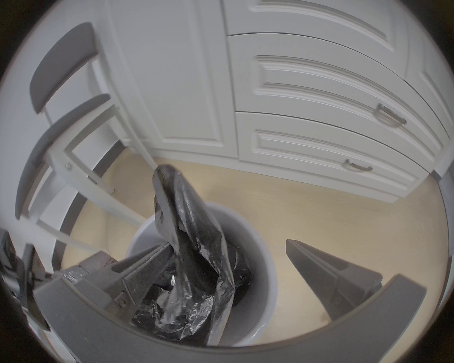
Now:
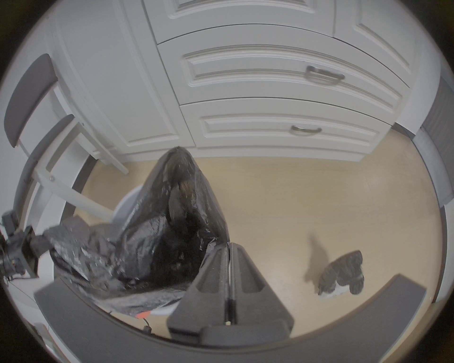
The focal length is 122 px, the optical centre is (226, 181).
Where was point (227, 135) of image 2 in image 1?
[277, 154]
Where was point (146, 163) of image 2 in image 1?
[178, 163]
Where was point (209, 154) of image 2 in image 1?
[249, 169]
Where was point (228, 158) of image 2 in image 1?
[268, 178]
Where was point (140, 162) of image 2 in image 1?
[172, 160]
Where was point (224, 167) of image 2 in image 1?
[264, 186]
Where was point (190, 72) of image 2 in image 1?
[259, 77]
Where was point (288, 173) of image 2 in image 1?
[329, 206]
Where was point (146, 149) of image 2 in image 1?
[182, 149]
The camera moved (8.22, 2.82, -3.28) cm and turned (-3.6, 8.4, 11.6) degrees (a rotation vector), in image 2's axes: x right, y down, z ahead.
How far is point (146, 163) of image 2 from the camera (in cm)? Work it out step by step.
In image 1: (178, 163)
Lens distortion: too large to triangulate
Depth ≈ 58.9 cm
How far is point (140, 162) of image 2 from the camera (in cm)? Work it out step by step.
In image 1: (172, 160)
Lens distortion: too large to triangulate
Depth ≈ 60.2 cm
